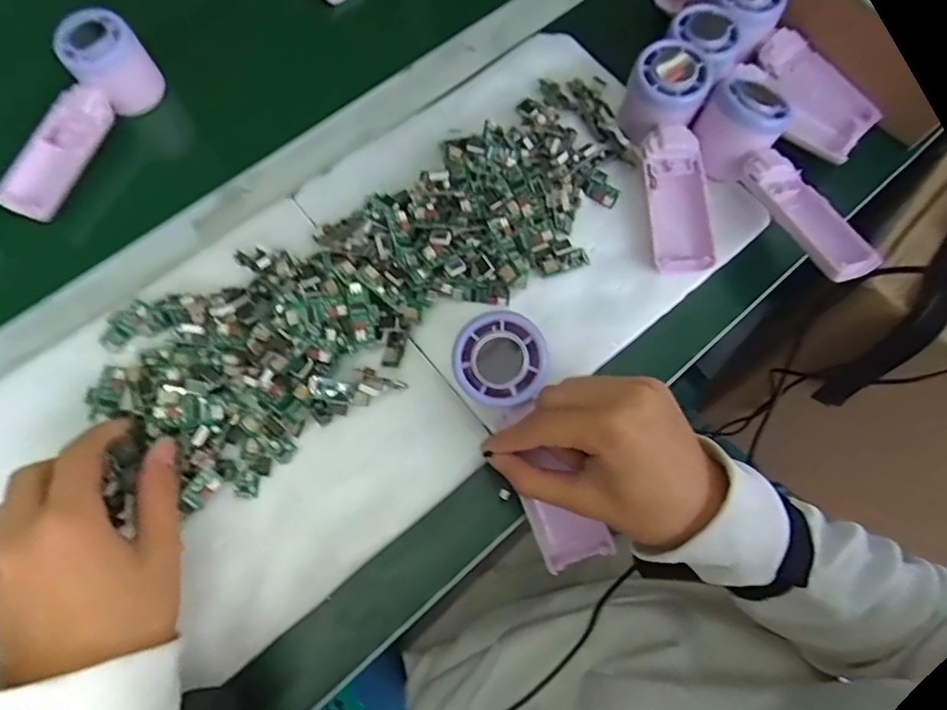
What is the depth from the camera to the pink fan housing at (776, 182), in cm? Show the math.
Edges: (723, 80), (845, 282)
Actual size parallel to the image plane: about 16.8 cm
Size in pixels = sqrt((845 - 723)^2 + (282 - 80)^2) = 236 px
Focal length: about 550 px
Depth = focal length * actual size / size in pixels = 550 * 16.8 / 236 = 39.2 cm
